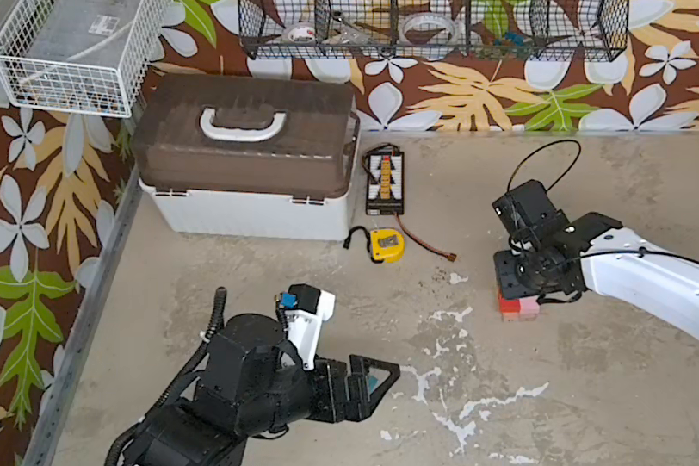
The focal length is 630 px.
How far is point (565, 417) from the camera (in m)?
0.89
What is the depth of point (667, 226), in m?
1.09
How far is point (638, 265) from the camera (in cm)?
61.1
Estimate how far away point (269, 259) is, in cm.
105.3
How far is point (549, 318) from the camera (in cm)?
98.3
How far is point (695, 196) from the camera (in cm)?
113.5
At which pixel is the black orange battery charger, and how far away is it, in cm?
(384, 179), 114.0 cm
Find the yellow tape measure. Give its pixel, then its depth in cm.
(386, 245), 103.9 cm
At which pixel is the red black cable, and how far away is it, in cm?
(452, 257), 105.3 cm
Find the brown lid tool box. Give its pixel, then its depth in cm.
(252, 178), 97.2 cm
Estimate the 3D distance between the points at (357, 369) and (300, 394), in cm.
6.5
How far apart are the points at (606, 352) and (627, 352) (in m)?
0.03
